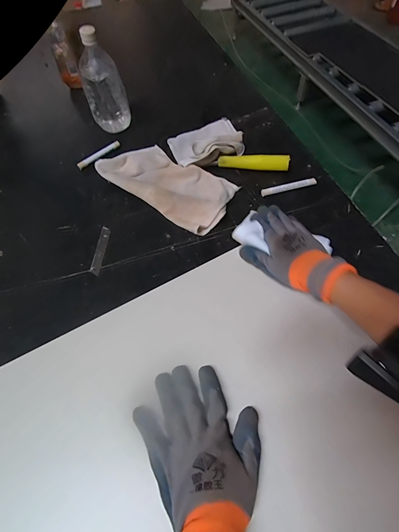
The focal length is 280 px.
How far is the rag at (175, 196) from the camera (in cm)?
56.3
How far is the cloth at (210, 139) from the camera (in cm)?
59.8
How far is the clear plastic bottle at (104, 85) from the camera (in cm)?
60.3
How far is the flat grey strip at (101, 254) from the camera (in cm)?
50.3
